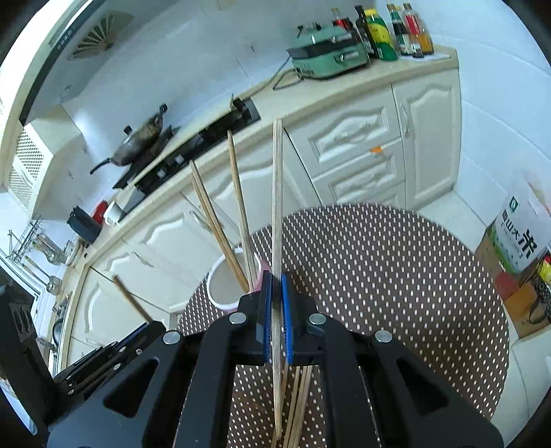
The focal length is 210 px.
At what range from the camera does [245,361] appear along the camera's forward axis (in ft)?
0.215

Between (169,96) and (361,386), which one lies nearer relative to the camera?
(361,386)

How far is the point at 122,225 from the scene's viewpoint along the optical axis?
722mm

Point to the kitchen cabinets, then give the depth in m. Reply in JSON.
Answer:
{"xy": [362, 145], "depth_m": 0.660}

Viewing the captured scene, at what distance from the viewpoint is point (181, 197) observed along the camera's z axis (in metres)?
0.684

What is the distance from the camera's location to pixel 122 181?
71.7 centimetres

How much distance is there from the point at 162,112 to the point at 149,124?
0.084 meters

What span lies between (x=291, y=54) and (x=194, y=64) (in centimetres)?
49.4

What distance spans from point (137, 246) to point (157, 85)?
0.828m

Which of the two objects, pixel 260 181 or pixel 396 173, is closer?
pixel 260 181

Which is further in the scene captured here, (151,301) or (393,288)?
(151,301)

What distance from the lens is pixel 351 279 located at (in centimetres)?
28.2

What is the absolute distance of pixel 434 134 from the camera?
2.126 feet

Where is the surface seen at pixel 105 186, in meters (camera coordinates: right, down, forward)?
(-1.195, -0.270, 1.129)

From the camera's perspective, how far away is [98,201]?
3.883 ft

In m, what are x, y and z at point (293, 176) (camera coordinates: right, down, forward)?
(0.064, -0.166, 0.711)

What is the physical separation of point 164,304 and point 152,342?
1278mm

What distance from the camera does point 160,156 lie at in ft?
2.240
